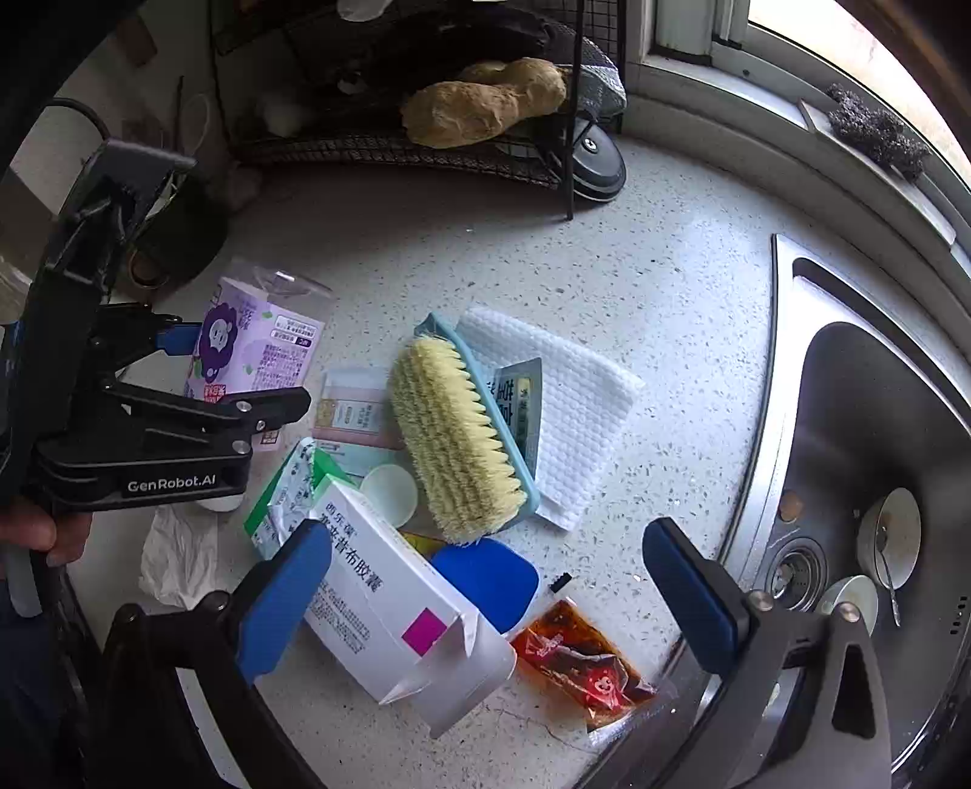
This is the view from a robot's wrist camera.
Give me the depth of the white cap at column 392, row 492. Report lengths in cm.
approximately 16.8 centimeters
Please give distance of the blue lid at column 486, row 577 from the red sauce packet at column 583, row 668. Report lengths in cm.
approximately 6.1 centimeters
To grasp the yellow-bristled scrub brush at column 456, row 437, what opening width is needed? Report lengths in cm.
approximately 4.2 centimeters
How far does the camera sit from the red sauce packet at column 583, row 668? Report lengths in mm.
approximately 126 millimeters
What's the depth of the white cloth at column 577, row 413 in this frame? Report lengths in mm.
approximately 165 millimeters
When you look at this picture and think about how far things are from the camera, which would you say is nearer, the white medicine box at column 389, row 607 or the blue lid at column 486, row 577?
the white medicine box
